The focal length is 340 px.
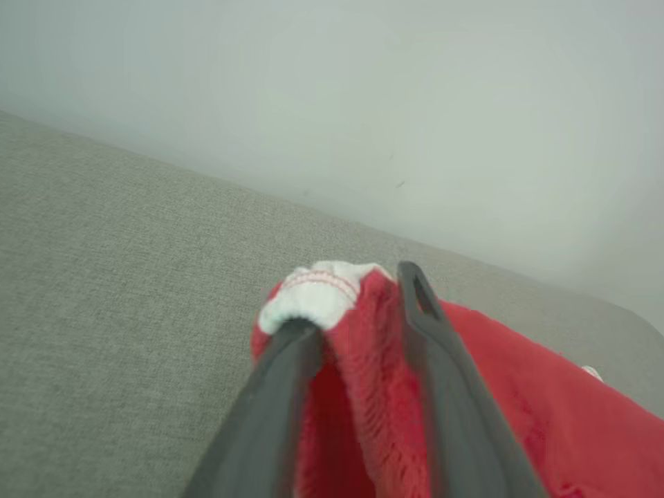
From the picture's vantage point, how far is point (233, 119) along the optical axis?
1.398ft

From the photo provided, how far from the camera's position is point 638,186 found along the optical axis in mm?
488

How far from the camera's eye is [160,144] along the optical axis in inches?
17.49

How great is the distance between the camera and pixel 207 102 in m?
0.415

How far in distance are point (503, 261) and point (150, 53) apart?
59.1 centimetres

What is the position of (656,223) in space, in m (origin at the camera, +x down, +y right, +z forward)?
(-0.047, 0.576, 0.532)

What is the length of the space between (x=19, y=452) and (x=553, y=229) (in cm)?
65.2

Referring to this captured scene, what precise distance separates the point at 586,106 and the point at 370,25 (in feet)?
0.998

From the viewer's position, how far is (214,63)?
15.34 inches

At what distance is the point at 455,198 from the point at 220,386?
439 mm

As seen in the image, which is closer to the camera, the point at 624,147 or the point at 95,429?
the point at 95,429

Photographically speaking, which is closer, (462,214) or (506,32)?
(506,32)

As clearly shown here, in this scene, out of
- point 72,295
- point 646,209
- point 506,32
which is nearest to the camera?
point 72,295

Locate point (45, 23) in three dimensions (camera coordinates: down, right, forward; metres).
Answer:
(-0.236, -0.299, 0.363)

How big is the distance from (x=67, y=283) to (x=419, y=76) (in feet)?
1.298

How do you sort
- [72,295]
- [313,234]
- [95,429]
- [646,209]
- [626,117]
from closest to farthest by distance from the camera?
[95,429], [72,295], [313,234], [626,117], [646,209]

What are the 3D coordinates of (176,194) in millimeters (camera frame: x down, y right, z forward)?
(-41, -115, 261)

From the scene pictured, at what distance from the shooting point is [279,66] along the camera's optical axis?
1.285 feet

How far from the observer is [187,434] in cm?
14.1

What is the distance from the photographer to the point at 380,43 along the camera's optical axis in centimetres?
37.8

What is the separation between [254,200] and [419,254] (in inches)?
6.84

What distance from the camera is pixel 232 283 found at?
0.690ft

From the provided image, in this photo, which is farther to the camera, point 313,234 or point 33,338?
point 313,234
